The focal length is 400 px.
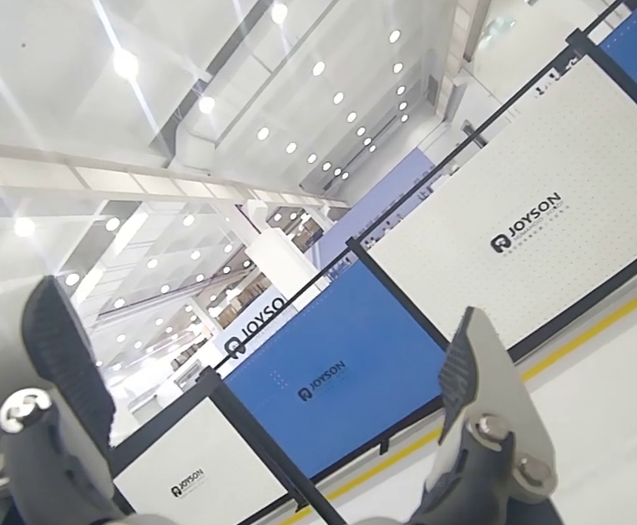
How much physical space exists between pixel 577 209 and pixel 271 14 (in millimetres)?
9361

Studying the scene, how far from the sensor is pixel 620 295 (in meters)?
2.287

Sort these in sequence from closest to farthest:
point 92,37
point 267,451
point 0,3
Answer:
point 267,451
point 0,3
point 92,37

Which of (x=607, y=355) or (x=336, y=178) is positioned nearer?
(x=607, y=355)

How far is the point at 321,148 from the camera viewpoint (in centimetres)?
1463.8

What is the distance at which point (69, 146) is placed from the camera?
7996 millimetres

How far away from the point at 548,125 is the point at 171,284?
1130.5 centimetres

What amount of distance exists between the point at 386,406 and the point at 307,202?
11.815 meters

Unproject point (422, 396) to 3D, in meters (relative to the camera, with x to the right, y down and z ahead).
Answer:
(0.634, 0.822, 2.509)

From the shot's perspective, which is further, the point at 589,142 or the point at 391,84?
the point at 391,84

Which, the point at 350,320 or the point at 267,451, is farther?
the point at 350,320

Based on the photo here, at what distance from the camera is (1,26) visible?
5.597 meters

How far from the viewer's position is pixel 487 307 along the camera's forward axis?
93.81 inches

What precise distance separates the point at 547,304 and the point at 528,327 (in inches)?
6.17

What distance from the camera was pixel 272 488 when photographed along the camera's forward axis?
274.0cm

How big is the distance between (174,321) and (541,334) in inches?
441.38

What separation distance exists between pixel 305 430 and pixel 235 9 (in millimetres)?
9148

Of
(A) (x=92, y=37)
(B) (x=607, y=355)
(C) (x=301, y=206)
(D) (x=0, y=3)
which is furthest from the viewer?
(C) (x=301, y=206)

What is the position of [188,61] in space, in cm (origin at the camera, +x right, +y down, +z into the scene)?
(-287.2, -449.4, 876.0)

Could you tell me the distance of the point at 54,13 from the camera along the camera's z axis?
6098 millimetres

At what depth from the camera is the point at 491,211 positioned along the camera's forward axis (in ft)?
7.627

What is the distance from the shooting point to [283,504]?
274.6 centimetres

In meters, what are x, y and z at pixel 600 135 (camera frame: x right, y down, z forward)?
(1.400, -0.631, 2.168)
